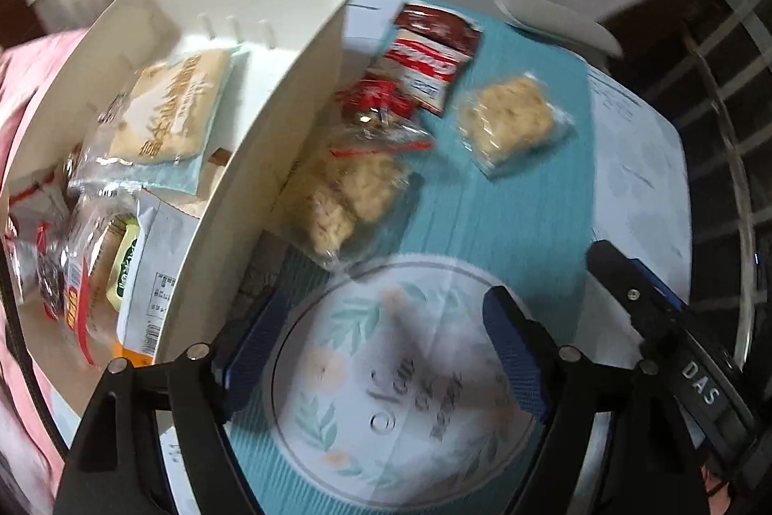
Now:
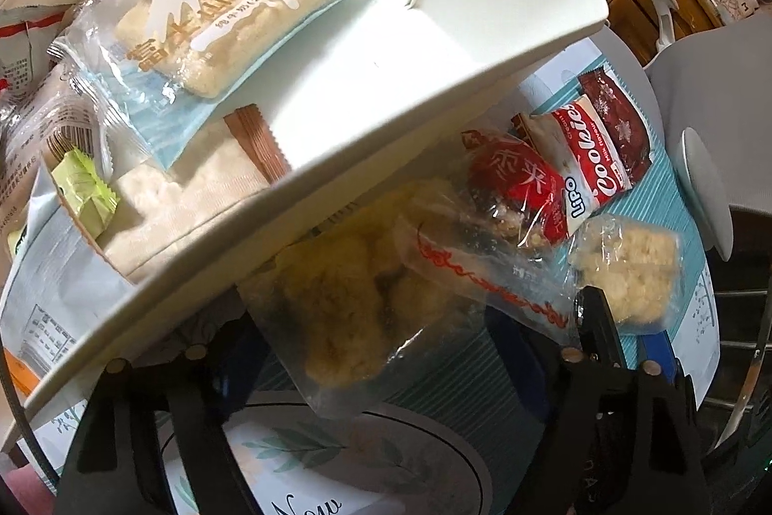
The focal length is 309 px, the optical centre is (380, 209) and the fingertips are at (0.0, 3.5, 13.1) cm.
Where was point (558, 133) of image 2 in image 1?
[393, 63]
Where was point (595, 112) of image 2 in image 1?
[413, 33]
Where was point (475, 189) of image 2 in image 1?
[347, 117]
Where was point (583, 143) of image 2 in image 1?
[411, 57]
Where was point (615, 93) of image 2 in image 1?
[423, 12]
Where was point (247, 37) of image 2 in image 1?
[197, 114]
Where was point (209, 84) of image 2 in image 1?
[193, 147]
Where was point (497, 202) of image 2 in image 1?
[360, 115]
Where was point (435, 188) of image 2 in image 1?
[327, 127]
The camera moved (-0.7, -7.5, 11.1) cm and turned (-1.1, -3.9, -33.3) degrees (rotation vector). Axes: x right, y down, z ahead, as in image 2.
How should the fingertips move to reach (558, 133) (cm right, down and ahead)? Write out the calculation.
Match in image 1: (393, 63)
Lens distortion: too large to triangulate
Depth by eye: about 12.6 cm
Right of the camera: about 8.5 cm
Down from the camera: about -3.6 cm
From the fingertips = (right, down, depth) - fingertips = (8.5, -3.6, 12.6) - (0.0, 3.5, 13.1) = (8.5, -7.1, -0.5) cm
Would the fingertips close on that exact spot? no
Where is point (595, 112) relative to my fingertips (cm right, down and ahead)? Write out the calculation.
Match in image 1: (413, 33)
Lens distortion: too large to triangulate
Depth by eye: about 13.4 cm
Right of the camera: about 11.9 cm
Down from the camera: about -5.4 cm
From the fingertips = (right, down, depth) - fingertips = (11.9, -5.4, 13.4) - (0.0, 3.5, 13.1) = (11.9, -8.9, 0.3) cm
Would the fingertips close on that exact spot? no
